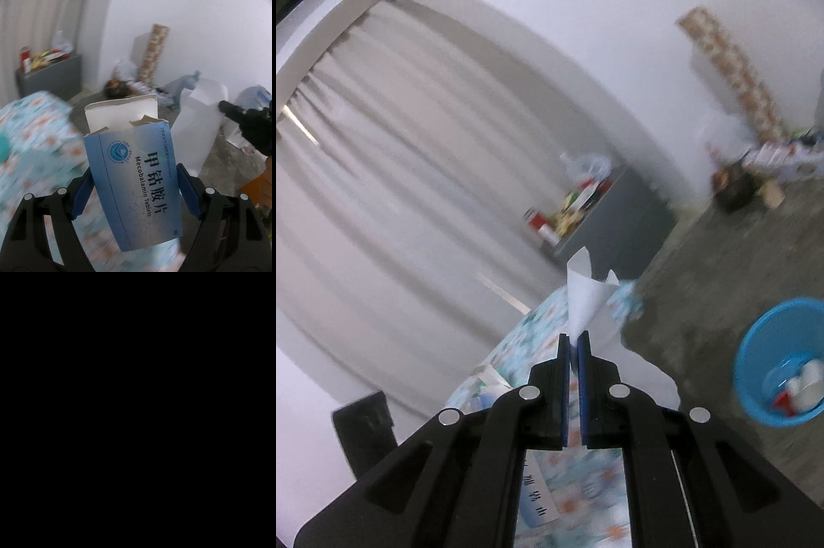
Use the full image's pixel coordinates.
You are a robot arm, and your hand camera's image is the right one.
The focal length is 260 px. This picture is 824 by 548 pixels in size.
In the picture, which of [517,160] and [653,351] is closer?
[653,351]

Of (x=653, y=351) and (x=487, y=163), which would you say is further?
(x=487, y=163)

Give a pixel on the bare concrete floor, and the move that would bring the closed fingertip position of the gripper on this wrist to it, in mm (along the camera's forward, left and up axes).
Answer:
[763,253], offset (532, -711, 115)

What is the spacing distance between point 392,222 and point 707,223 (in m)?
1.484

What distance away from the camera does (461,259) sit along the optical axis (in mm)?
1206

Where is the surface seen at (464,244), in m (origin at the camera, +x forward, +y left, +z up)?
(1.195, 0.409, 0.140)

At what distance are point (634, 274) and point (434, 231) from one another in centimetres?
97.5

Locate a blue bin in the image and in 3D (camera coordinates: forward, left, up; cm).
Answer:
(749,371), at (37.7, -39.3, -19.6)

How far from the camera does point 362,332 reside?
46.50 inches

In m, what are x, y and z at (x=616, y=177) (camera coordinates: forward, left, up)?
(1.085, -0.294, 0.436)

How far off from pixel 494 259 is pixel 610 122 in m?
0.878

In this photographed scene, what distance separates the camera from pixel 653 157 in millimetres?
1076

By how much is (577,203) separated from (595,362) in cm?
111.6

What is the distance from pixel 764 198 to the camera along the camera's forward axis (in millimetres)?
744

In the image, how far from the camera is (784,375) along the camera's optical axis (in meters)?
0.380

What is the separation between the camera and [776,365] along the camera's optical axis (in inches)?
16.04

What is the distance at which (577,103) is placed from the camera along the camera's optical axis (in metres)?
1.101

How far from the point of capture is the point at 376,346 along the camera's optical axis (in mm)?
1220

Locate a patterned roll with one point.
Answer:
(734, 72)

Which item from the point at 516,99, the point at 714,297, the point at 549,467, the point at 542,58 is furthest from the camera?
the point at 516,99
